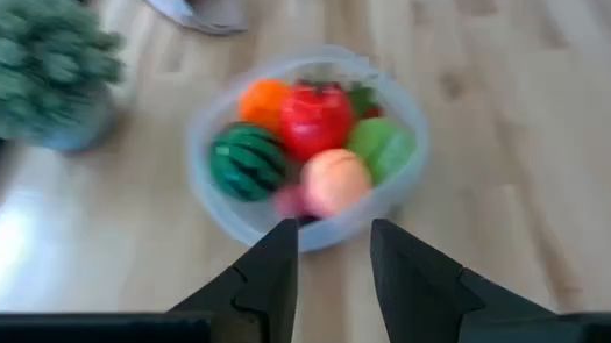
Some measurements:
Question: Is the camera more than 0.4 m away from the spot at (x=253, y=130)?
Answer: nope

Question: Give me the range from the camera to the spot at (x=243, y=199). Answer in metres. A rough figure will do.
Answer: 0.29

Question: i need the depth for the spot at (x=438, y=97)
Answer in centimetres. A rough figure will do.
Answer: 35

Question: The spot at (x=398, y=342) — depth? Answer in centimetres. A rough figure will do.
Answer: 8

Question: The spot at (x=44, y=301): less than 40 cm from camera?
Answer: yep

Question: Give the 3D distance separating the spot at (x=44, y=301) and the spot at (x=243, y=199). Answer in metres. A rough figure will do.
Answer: 0.18

